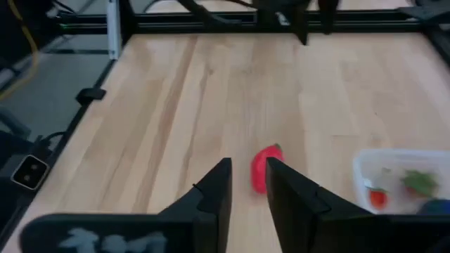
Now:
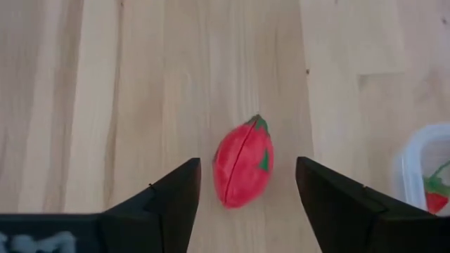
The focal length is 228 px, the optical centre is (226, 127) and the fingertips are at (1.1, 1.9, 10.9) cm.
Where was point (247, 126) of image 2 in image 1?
[270, 147]
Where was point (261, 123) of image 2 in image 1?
[277, 147]
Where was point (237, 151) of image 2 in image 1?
[263, 160]
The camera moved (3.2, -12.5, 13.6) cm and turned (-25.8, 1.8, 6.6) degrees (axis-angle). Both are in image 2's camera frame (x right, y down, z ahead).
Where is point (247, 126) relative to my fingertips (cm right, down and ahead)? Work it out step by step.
Same point in image 1: (270, 147)
Lens distortion: small
With the camera's turn undone = (270, 147) rotated by (25.8, -1.8, -6.6) degrees = (261, 36)
Disparity in y = 36 - 126 = -90 px
Pixels from centre = 36 - 127 = -91 px
Depth = (focal length × move down - pixels from centre × move ahead) / disparity = (228 × (-12.5) - (-91) × 13.6) / (-90) = (-2850 - (-1237.6)) / (-90) = -1612.4 / (-90) = 17.9 cm
Right of the camera = (x - centre x) × depth / focal length = (247 - 226) × 17.9 / 228 = 1.6 cm
Down from the camera = (y - centre y) × depth / focal length = (126 - 127) × 17.9 / 228 = -0.1 cm
From the fingertips = (right, down, depth) - fingertips = (1.6, -0.1, 17.9) - (1.1, 1.9, 10.9) = (0.5, -2.0, 7.0) cm
Between the fingers? no
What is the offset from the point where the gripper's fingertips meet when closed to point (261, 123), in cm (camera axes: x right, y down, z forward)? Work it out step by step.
Same point in image 1: (277, 147)
Lens distortion: small
With the camera's turn undone = (277, 147) rotated by (25.8, -1.8, -6.6) degrees = (269, 35)
Disparity in y = 35 - 123 = -88 px
Pixels from centre = 35 - 127 = -92 px
Depth = (focal length × move down - pixels from centre × move ahead) / disparity = (228 × (-12.5) - (-92) × 13.6) / (-88) = (-2850 - (-1251.2)) / (-88) = -1598.8 / (-88) = 18.2 cm
Right of the camera = (x - centre x) × depth / focal length = (261 - 226) × 18.2 / 228 = 2.8 cm
Down from the camera = (y - centre y) × depth / focal length = (123 - 127) × 18.2 / 228 = -0.3 cm
From the fingertips = (right, down, depth) - fingertips = (2.8, -0.3, 18.2) - (1.1, 1.9, 10.9) = (1.7, -2.2, 7.3) cm
Between the fingers? no
